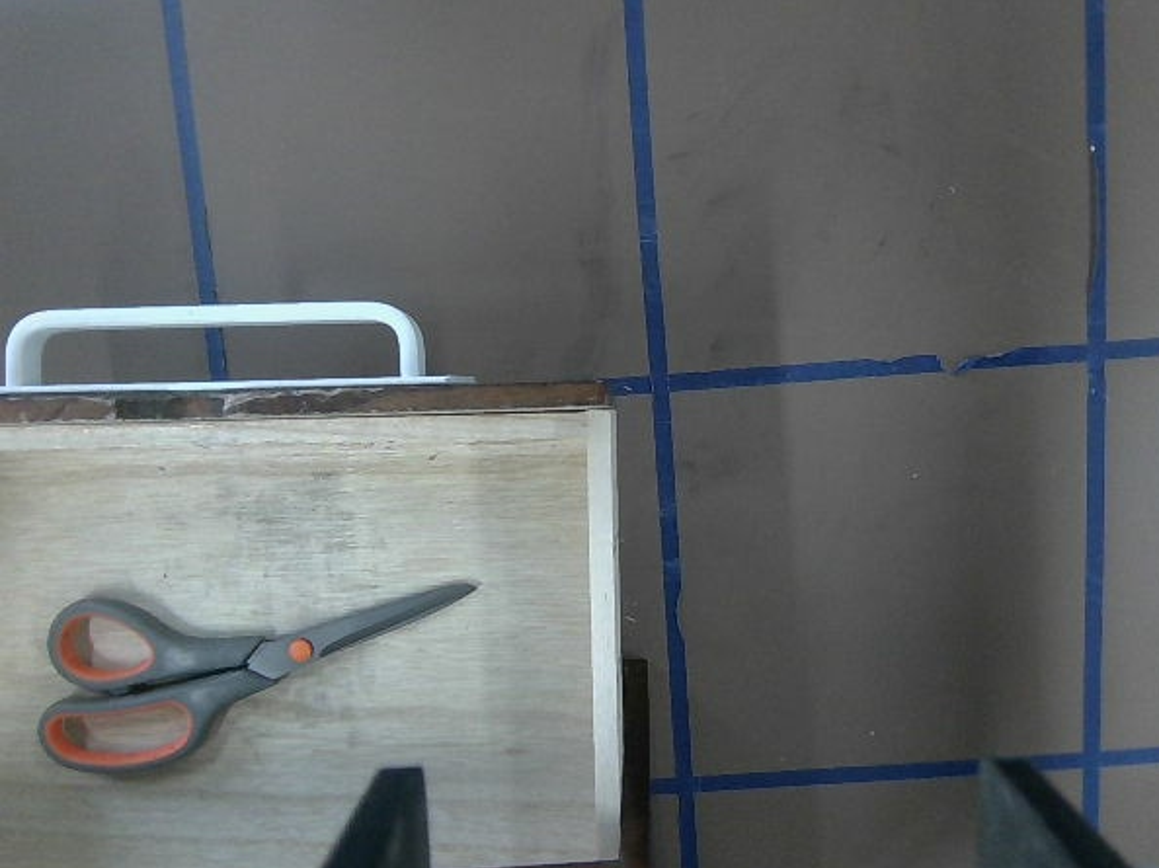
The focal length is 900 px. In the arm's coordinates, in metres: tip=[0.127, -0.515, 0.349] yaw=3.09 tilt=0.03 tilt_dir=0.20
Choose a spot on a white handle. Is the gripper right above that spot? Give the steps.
White handle: at (24, 352)
Going straight down, the gripper lands at: (672, 487)
Error right in the picture ≈ -0.261 m
Error up in the picture ≈ 0.082 m
Picture right, in the arm's axes = (cos(yaw), sin(yaw)) = (cos(3.09), sin(3.09)) = (-0.999, 0.052)
Picture up, in the arm's axes = (-sin(yaw), cos(yaw)) = (-0.052, -0.999)
Move = error right × picture right + error up × picture up = -0.261 × (-0.999, 0.052) + 0.082 × (-0.052, -0.999) = (0.256, -0.095) m
Target = tip + move = (0.127, -0.515) + (0.256, -0.095) = (0.383, -0.610) m
Distance to move = √(0.256² + (-0.095)²) = 0.273 m
Lined up (within 0.02 m)? 0.273 ≥ 0.02, so no
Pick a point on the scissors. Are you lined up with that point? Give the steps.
Scissors: at (166, 683)
Going straight down, the gripper lands at: (672, 487)
Error right in the picture ≈ -0.223 m
Error up in the picture ≈ -0.064 m
Picture right, in the arm's axes = (cos(yaw), sin(yaw)) = (cos(3.09), sin(3.09)) = (-0.999, 0.052)
Picture up, in the arm's axes = (-sin(yaw), cos(yaw)) = (-0.052, -0.999)
Move = error right × picture right + error up × picture up = -0.223 × (-0.999, 0.052) + (-0.064) × (-0.052, -0.999) = (0.226, 0.052) m
Target = tip + move = (0.127, -0.515) + (0.226, 0.052) = (0.353, -0.463) m
Distance to move = √(0.226² + 0.052²) = 0.232 m
Lined up (within 0.02 m)? 0.232 ≥ 0.02, so no
